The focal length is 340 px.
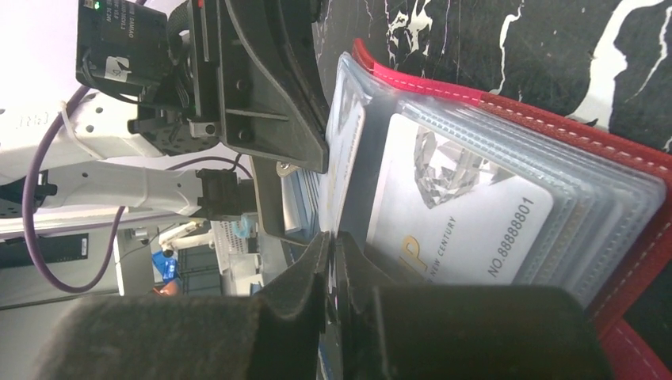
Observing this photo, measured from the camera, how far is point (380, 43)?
0.660ft

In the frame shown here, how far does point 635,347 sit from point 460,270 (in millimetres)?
44

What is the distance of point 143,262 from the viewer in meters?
1.17

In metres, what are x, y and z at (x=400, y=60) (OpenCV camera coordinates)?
(0.034, -0.071, 0.182)

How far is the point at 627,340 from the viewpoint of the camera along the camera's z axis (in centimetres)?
8.2

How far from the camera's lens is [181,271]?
9.259 ft

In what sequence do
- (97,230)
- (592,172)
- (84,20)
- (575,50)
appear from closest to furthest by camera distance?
(592,172) < (575,50) < (84,20) < (97,230)

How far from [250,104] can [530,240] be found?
0.563 ft

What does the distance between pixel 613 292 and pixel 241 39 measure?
7.28 inches

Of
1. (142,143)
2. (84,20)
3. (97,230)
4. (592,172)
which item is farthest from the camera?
(97,230)

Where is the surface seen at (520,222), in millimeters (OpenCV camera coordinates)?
(41, 6, 76)

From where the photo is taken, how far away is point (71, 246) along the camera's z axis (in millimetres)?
996

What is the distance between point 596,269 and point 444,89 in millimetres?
64

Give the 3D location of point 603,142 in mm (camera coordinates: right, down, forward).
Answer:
(66, -13, 84)

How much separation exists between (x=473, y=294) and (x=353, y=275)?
0.177 feet

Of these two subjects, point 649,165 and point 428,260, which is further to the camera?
point 428,260

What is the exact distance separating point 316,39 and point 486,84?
23.2 centimetres

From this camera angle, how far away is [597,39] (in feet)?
0.29

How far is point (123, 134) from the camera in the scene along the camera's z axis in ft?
1.01

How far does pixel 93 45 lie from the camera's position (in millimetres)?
217

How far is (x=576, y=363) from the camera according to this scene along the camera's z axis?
31mm

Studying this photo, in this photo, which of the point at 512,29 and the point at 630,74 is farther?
the point at 512,29
